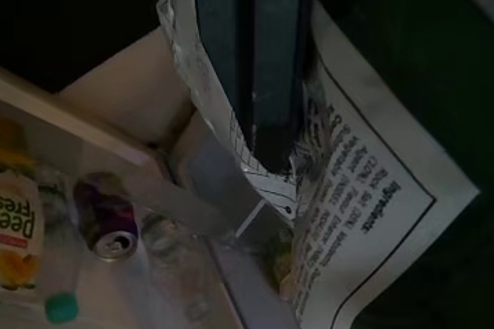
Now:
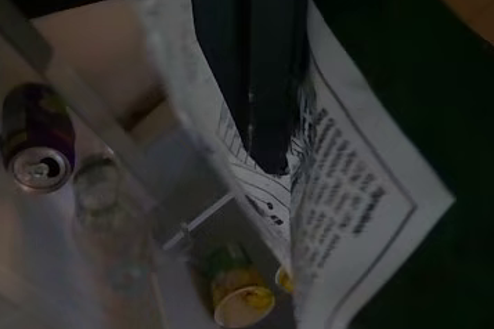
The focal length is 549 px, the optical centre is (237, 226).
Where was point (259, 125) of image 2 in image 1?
on the gripper
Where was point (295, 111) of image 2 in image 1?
on the gripper
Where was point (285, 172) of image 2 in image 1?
on the gripper
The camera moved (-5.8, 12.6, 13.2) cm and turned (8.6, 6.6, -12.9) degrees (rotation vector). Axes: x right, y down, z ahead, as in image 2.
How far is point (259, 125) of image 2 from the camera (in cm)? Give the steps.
Same point in image 1: it moves with the camera, so can't triangulate
Estimated depth ~ 8.1 cm
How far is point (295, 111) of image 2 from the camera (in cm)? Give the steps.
Same point in image 1: it moves with the camera, so can't triangulate
Estimated depth ~ 7.7 cm
